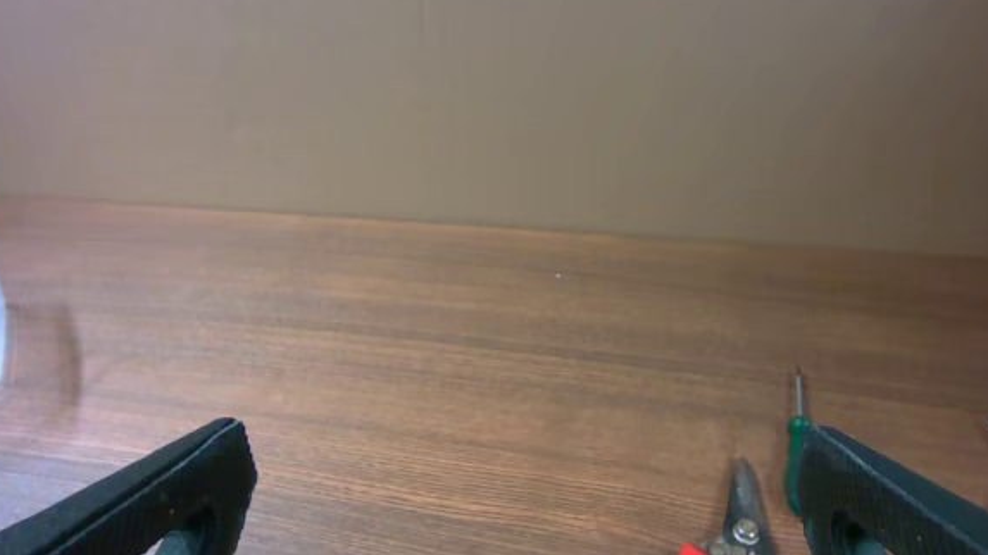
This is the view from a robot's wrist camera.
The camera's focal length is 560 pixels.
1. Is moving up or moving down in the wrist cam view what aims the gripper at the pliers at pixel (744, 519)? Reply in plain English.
That's a move down.
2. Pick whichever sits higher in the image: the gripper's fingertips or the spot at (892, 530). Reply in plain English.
In the image, the gripper's fingertips appear higher than the spot at (892, 530).
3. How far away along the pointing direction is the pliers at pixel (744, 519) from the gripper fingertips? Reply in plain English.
The pliers at pixel (744, 519): 0.129 meters.
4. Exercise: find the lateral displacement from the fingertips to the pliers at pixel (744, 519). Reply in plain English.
I'd say 0.113 meters to the right.
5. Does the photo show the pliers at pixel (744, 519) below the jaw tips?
Yes.
